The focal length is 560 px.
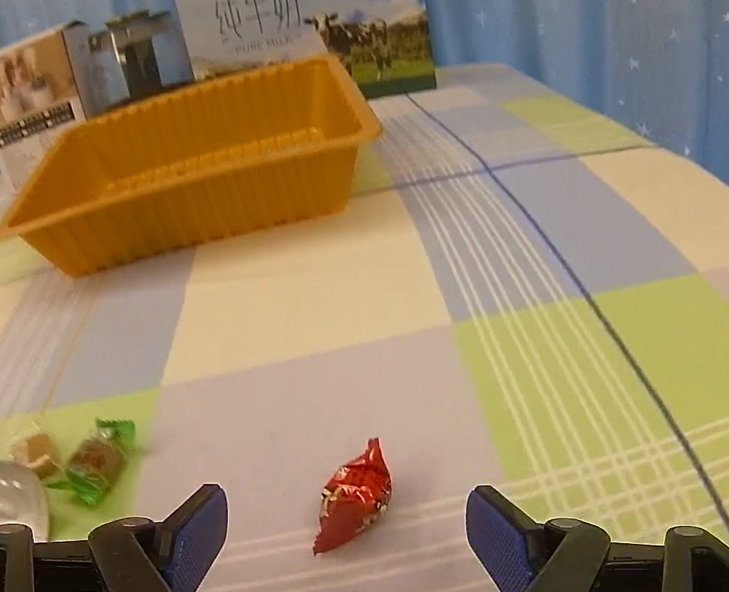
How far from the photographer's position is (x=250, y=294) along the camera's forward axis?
321mm

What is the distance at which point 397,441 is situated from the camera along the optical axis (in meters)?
0.215

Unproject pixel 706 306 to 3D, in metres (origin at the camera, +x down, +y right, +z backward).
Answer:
(0.001, 0.176, -0.252)

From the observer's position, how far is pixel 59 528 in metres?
0.195

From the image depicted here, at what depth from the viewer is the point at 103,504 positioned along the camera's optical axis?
204 millimetres

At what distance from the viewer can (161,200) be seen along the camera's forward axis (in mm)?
347

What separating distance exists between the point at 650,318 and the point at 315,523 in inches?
7.32

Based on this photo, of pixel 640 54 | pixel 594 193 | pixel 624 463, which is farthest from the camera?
pixel 640 54

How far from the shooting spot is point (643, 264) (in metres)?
0.290

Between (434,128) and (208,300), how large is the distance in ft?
0.969

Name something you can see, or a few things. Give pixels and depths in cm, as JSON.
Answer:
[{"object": "checked tablecloth", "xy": [611, 360], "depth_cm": 23.3}, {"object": "red candy", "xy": [353, 493], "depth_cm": 17.4}]

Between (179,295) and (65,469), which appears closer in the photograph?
(65,469)

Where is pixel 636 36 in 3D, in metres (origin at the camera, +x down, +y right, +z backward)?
(-0.405, 0.410, -0.718)

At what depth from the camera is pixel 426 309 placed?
0.930 ft

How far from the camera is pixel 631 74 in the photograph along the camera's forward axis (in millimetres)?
757

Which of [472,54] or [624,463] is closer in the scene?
[624,463]

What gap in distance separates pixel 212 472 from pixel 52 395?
12.6 cm

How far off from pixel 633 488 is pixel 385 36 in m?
0.565
